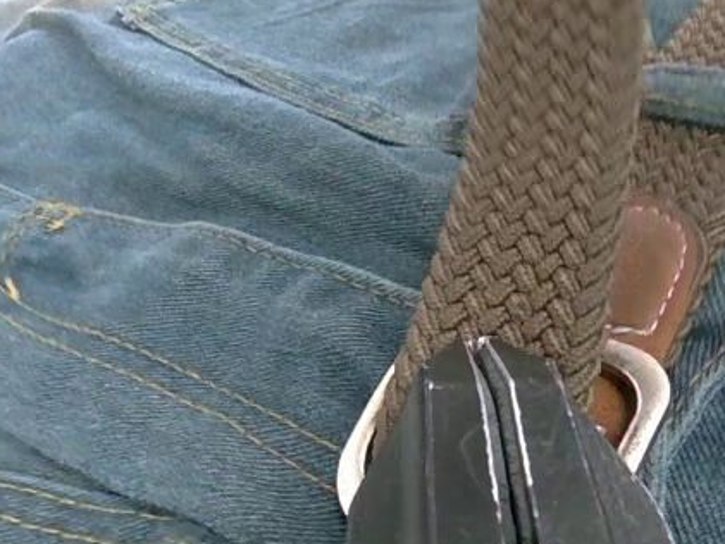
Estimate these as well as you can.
1. How far back from the lens is point (588, 62) (cm)?
10.1 centimetres.
2. What is the true 3D distance from point (717, 322) to point (588, 62) (cm)?
4.8 centimetres.
3. Which is nearer to us in this shot, point (42, 241) or point (717, 322)?
Point (717, 322).
4. between point (503, 31) and point (2, 319) which is further from camera
Point (2, 319).
5. What is the distance between the camera and point (202, 236) (cm)?
16.1 centimetres.
6. Point (706, 510) — depth (cm)?
9.5 centimetres.
